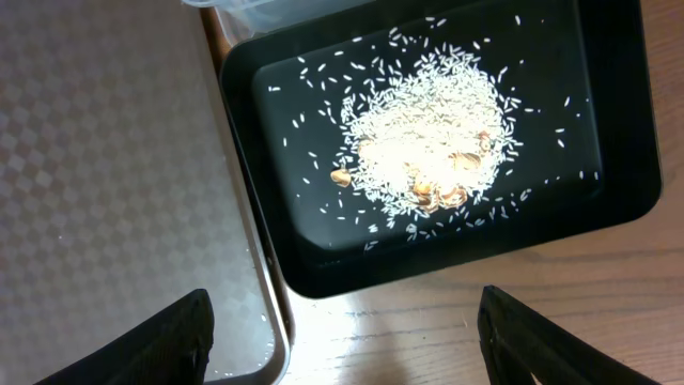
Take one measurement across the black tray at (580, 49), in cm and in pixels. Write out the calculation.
True span: about 27.9 cm
Opposite edges: (246, 175), (647, 76)
Span in pixels = sqrt((647 - 246)^2 + (175 - 76)^2) = 413 px
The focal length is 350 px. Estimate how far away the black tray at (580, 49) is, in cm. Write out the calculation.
Distance from the camera = focal length * true span / span in pixels = 350 * 27.9 / 413 = 23.6 cm
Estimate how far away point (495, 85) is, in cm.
26.2
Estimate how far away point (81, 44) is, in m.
0.265
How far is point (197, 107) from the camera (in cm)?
27.1
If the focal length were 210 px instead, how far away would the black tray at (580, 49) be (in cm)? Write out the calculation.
Distance from the camera = focal length * true span / span in pixels = 210 * 27.9 / 413 = 14.2 cm
